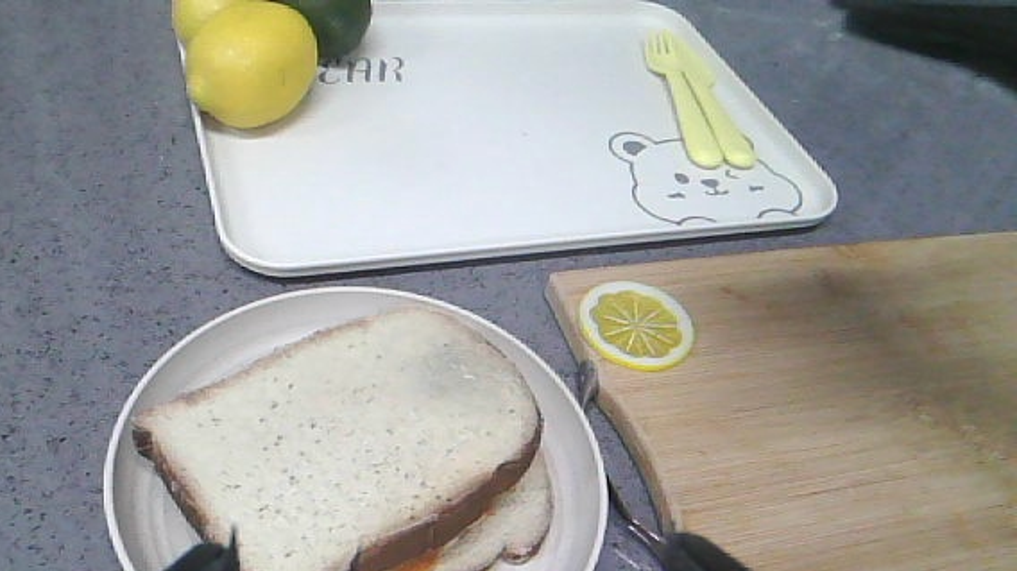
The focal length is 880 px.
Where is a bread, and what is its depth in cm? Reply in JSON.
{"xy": [350, 451], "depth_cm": 32.7}
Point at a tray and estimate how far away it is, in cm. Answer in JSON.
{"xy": [482, 126], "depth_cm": 56.6}
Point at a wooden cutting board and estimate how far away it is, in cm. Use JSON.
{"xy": [831, 434], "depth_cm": 41.4}
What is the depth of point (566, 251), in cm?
49.9
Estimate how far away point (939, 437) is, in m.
0.422
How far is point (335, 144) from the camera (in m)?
0.529
